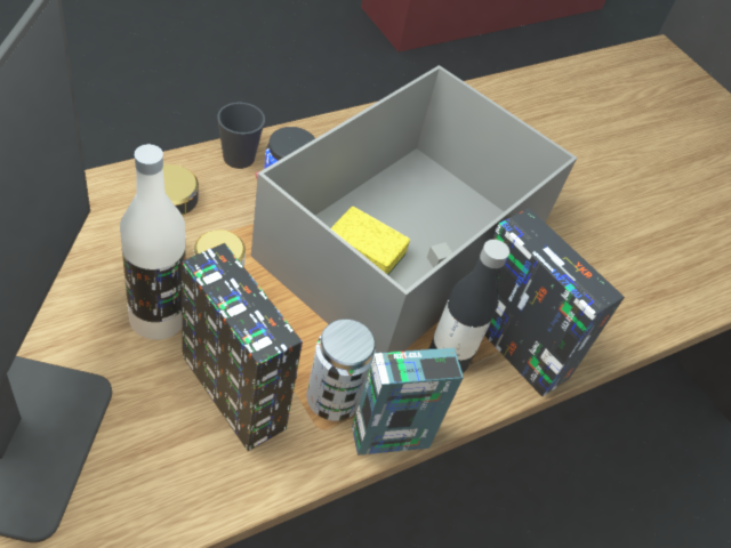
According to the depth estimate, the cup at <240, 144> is 4 feet from the camera.
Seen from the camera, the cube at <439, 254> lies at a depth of 4 feet.
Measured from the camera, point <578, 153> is 5 feet away.
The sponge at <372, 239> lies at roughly 4 feet from the camera.
